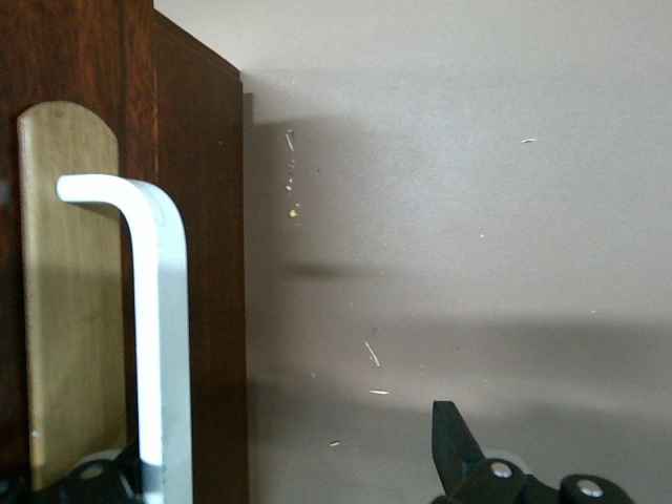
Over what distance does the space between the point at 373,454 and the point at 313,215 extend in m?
0.154

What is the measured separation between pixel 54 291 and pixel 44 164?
3.6 cm

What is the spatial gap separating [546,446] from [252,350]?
0.610 ft

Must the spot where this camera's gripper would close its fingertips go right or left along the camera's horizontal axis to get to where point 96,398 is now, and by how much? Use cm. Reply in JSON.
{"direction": "left", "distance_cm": 6.6}

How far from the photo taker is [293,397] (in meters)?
0.269

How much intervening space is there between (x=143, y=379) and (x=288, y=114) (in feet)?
0.636

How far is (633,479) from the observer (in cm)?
21.0

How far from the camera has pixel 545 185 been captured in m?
0.214

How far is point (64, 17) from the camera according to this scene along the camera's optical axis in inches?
4.81

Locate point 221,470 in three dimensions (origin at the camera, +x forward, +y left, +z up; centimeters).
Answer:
(24.1, 7.1, -12.8)

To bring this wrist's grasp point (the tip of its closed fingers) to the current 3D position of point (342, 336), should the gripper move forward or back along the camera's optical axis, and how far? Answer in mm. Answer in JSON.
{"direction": "forward", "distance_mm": 92}

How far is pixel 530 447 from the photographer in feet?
0.735

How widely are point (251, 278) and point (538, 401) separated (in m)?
0.187

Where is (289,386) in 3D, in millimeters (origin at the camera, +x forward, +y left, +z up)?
(269, 33, -86)

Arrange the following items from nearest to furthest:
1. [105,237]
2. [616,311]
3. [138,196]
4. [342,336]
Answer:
[138,196] < [105,237] < [616,311] < [342,336]

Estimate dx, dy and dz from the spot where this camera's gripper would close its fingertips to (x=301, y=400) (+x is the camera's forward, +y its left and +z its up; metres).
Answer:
(0.103, 0.014, -0.033)

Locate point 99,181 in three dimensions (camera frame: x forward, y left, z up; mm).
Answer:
(114, 68, 21)

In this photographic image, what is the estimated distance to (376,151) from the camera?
0.795 ft

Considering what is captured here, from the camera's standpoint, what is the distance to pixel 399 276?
0.242 m

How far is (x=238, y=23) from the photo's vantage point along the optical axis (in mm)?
265

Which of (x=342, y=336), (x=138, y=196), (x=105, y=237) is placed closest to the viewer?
(x=138, y=196)

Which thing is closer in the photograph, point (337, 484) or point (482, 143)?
point (482, 143)

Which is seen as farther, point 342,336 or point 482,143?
point 342,336

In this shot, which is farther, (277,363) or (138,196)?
(277,363)

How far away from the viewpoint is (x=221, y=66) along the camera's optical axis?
0.243 m

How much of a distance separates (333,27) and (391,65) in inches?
1.76

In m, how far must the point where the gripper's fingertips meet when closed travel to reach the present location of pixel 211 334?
0.094
